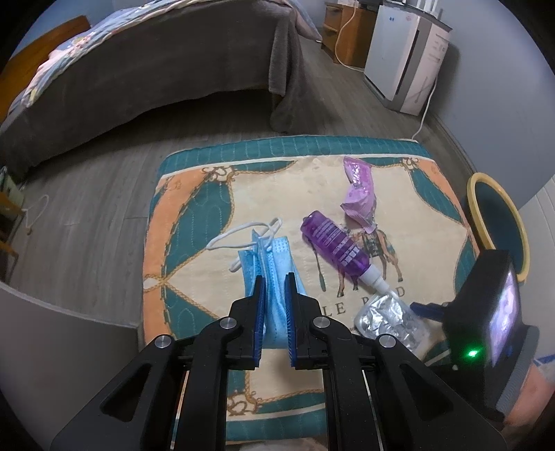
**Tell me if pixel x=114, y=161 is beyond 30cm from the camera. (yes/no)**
Yes.

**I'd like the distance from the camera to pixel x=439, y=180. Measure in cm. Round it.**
The distance from the camera to pixel x=439, y=180 is 31cm.

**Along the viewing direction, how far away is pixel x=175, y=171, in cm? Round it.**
From the lens, pixel x=175, y=171 is about 29cm away.

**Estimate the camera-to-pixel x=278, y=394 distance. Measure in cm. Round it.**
Looking through the camera, pixel x=278, y=394 is about 17cm away.

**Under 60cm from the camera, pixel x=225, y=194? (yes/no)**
Yes.

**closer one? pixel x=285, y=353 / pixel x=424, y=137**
Of pixel x=285, y=353 and pixel x=424, y=137, the lower depth value goes to pixel x=285, y=353.

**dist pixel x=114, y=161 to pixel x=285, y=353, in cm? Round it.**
The segment joining pixel x=114, y=161 and pixel x=285, y=353 has a length of 88cm.

